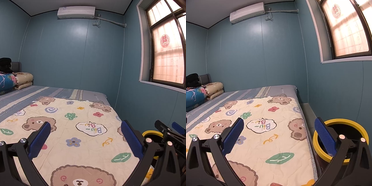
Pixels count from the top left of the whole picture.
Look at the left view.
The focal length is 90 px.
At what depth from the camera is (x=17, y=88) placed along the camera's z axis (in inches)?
48.69

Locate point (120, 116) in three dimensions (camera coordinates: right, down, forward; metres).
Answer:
(0.530, 0.445, 1.595)

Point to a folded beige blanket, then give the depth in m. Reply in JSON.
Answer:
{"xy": [24, 81], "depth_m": 1.404}

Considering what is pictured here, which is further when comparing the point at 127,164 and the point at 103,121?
the point at 103,121

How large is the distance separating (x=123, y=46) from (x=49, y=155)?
2.182 metres

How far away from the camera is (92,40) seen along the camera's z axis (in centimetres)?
170.3

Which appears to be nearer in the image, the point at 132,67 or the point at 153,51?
the point at 153,51

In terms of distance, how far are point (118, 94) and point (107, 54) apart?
908mm

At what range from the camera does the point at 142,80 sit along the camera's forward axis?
107.4 cm

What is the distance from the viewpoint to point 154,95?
0.744m

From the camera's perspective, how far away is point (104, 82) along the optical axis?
189.5cm

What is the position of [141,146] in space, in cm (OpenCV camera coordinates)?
(5.0, 5.2, 6.7)

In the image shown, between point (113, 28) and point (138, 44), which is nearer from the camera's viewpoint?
point (138, 44)

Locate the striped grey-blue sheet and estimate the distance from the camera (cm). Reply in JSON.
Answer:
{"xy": [18, 98], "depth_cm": 85.4}

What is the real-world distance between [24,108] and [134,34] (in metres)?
1.899

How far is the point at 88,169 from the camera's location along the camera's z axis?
0.229m

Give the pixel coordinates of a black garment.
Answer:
(0,64)

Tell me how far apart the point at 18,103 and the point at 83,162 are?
960 mm

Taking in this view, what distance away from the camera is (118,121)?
635 mm

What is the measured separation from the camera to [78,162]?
0.257m
